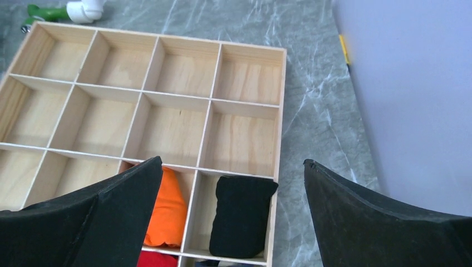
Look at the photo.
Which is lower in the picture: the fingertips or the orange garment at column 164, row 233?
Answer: The orange garment at column 164, row 233
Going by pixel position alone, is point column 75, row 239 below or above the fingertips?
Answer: Below
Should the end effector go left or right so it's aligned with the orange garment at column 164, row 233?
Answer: Left
